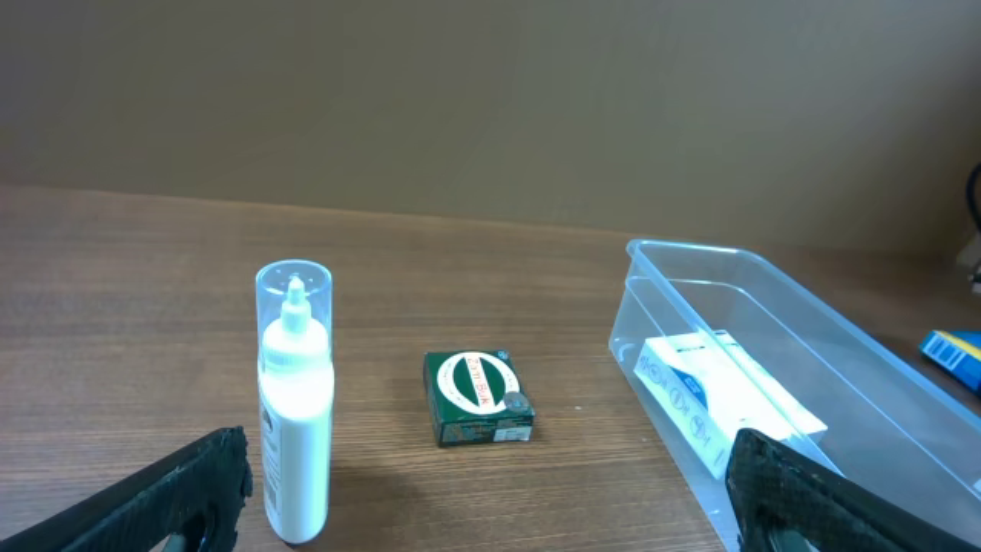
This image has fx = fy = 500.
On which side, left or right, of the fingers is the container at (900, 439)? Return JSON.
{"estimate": "right"}

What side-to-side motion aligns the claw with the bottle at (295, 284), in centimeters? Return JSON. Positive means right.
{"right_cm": -8.0}

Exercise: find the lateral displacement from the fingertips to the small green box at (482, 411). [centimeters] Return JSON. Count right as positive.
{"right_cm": -0.7}

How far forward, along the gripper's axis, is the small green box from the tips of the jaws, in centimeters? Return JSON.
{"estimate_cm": 17.4}

